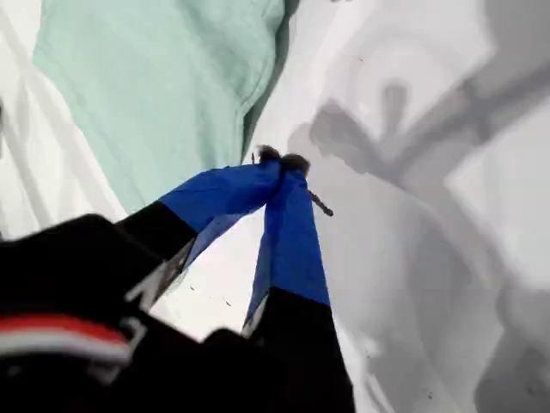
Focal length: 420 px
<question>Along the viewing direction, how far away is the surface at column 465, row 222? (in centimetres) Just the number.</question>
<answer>13.5</answer>
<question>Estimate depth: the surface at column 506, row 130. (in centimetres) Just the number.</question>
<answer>11.8</answer>
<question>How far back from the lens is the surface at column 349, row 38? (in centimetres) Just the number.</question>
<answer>14.5</answer>
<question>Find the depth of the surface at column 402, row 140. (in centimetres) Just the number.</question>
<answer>14.2</answer>
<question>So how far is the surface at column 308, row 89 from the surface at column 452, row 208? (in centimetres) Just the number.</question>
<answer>7.0</answer>
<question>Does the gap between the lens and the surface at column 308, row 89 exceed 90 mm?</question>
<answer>Yes.</answer>
